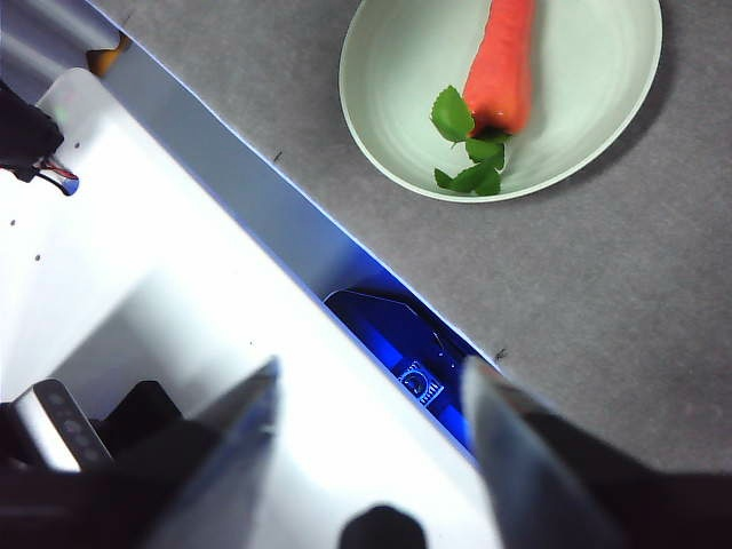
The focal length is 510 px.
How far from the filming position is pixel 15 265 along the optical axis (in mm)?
468

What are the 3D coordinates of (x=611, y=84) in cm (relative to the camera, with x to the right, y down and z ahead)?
(14.4, -11.5, 31.6)

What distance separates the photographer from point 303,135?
38.9 centimetres

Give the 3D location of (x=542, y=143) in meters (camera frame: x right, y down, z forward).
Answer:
(0.106, -0.082, 0.328)

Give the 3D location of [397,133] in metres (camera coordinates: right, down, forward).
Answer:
(0.015, -0.097, 0.357)

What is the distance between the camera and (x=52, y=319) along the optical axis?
0.444m

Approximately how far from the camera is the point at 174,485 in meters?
0.075

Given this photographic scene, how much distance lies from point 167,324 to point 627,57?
37.2 centimetres

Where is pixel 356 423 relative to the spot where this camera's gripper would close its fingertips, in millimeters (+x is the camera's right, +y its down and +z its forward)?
(-13, 75, 212)

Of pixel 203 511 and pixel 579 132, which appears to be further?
pixel 579 132

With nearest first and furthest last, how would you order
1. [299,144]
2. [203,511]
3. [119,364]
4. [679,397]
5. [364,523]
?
[203,511], [364,523], [679,397], [299,144], [119,364]

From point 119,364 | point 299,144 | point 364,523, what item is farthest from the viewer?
point 119,364

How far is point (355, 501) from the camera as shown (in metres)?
0.338

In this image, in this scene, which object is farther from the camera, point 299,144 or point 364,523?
point 299,144

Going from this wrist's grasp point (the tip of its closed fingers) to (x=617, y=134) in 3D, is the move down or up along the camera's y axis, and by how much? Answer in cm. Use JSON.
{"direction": "up", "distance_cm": 10.5}

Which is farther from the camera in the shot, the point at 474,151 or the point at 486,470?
the point at 474,151

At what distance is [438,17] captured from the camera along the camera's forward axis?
1.202ft

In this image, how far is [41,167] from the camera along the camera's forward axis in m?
0.460

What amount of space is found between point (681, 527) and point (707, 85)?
327 mm

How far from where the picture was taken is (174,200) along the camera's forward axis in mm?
426

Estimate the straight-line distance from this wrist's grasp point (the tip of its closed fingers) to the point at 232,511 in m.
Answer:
0.048

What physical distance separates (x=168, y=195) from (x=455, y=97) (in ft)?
0.863

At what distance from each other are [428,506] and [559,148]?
23.8 centimetres

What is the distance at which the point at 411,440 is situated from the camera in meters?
0.333

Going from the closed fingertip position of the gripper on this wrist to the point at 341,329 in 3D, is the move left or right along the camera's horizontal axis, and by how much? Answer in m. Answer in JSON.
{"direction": "left", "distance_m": 0.024}

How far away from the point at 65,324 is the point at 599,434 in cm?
41.7

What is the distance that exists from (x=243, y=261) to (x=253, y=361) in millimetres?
78
